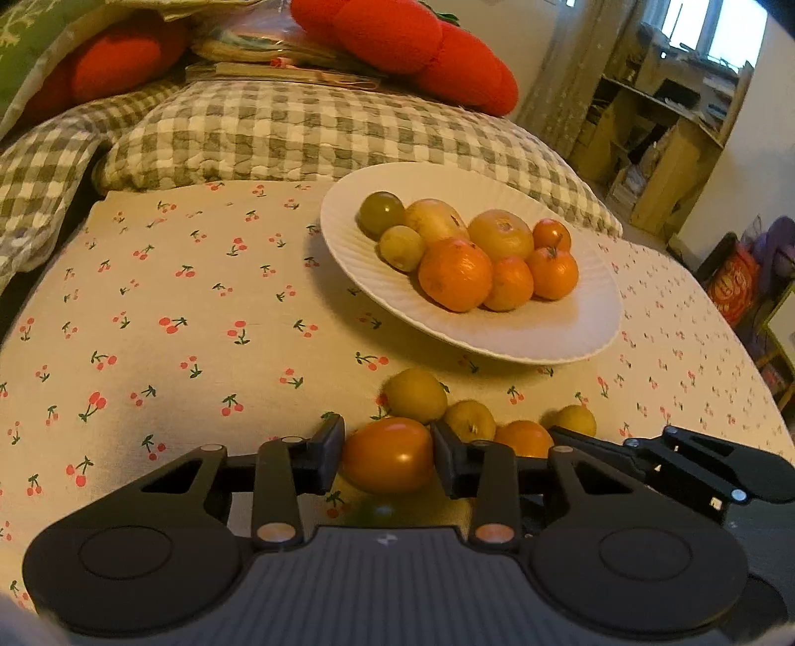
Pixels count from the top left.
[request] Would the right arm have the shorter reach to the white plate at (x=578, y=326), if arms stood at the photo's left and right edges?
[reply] yes
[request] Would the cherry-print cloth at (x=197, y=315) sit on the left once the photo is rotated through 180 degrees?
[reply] no
